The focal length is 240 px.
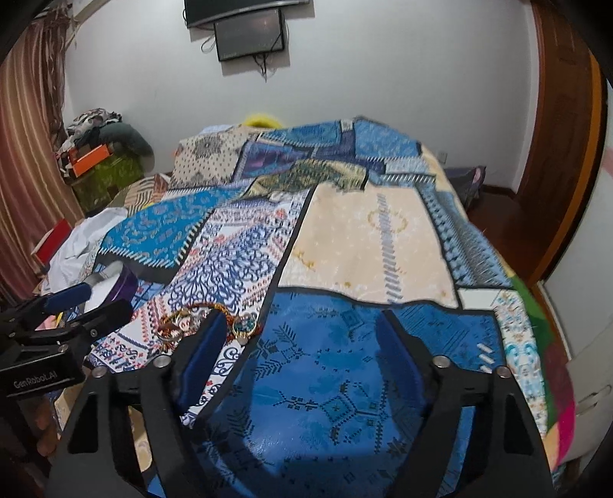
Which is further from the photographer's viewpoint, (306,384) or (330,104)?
(330,104)

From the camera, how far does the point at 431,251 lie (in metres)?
0.23

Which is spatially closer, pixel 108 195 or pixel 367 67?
pixel 367 67

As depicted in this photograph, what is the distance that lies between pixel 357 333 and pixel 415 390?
94 millimetres

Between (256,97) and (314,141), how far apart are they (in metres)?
0.84

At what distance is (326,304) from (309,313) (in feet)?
0.05

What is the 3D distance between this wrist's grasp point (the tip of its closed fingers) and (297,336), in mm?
35

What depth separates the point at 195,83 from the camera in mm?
1117

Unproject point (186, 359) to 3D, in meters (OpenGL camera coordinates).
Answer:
(-0.039, -0.037, -0.071)

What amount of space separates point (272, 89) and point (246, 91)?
0.17 m

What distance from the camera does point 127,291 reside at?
0.793ft

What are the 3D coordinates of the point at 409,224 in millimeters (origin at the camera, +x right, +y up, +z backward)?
(141, 37, -279)

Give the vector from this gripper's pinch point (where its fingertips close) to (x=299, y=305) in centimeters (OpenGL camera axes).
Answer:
(0.0, -0.3, -5.0)

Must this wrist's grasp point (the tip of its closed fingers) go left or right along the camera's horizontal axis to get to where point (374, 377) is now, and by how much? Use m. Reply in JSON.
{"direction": "right", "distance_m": 0.043}

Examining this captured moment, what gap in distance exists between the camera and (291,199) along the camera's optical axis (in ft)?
0.98

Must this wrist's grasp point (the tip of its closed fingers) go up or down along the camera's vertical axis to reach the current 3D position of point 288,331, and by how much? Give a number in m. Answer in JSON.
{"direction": "down", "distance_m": 0.019}

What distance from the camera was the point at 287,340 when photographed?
15.6 cm

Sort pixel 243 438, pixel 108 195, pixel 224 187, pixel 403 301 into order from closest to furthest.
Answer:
1. pixel 243 438
2. pixel 403 301
3. pixel 224 187
4. pixel 108 195

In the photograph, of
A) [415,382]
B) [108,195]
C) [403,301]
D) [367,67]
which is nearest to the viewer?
[415,382]

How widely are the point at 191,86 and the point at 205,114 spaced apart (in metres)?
0.23

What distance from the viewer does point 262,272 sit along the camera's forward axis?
216 mm

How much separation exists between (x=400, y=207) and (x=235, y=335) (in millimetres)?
274

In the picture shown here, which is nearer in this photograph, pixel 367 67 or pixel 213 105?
pixel 367 67

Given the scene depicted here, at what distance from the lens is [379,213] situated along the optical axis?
30.6 cm

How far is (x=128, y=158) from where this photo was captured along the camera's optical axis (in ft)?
4.25

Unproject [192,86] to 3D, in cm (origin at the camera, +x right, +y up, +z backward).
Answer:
(-68.2, 107.4, -113.2)

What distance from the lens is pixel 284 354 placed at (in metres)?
0.14
